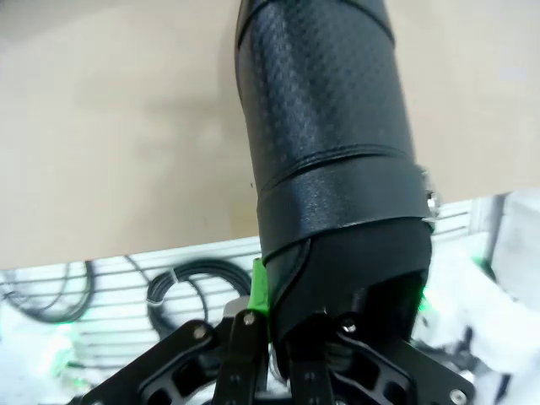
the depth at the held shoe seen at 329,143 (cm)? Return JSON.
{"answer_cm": 9.9}

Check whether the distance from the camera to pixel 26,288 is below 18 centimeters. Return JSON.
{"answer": false}

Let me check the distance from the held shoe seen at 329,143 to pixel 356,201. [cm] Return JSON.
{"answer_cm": 2.1}

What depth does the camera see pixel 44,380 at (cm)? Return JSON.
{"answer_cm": 35.8}

